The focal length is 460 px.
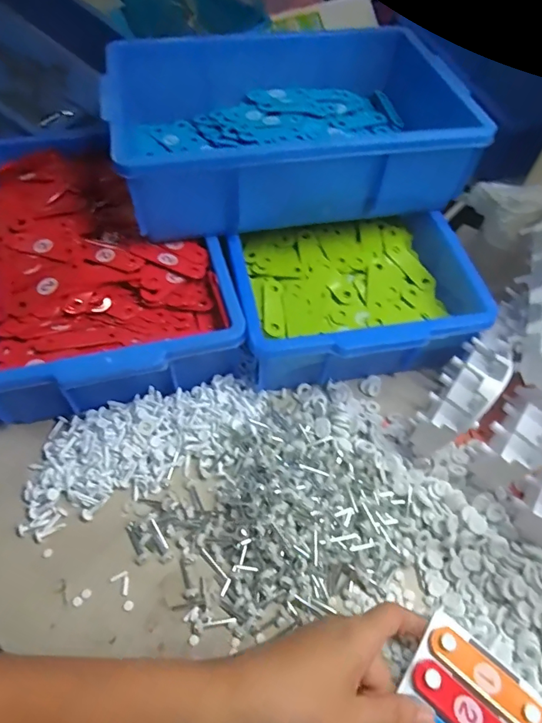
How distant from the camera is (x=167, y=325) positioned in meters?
0.45

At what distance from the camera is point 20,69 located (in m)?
0.72

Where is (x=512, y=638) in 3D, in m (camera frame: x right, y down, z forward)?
(0.187, 0.214, 0.353)

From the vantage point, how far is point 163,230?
0.47 meters

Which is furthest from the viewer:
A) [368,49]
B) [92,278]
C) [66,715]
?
[368,49]

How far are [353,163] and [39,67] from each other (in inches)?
24.66

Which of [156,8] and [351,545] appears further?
[156,8]

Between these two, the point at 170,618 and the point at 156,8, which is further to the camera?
the point at 156,8

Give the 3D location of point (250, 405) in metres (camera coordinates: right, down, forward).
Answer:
(-0.021, 0.045, 0.461)

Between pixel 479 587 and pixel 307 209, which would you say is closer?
pixel 479 587

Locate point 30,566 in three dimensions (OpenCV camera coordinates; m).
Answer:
(-0.202, 0.172, 0.383)

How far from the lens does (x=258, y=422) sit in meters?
0.45

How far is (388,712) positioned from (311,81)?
67.2 centimetres

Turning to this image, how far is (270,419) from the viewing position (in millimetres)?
456

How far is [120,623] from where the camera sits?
1.187ft

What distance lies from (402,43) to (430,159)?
235 millimetres

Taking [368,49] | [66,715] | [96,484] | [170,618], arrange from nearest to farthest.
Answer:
[66,715] < [170,618] < [96,484] < [368,49]

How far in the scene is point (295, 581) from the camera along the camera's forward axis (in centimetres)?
37.0

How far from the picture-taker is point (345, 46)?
1.893 feet

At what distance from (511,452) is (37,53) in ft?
3.00

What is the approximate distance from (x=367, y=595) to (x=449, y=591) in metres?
0.07

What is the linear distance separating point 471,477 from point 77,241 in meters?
0.45

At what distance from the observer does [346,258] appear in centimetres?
53.6
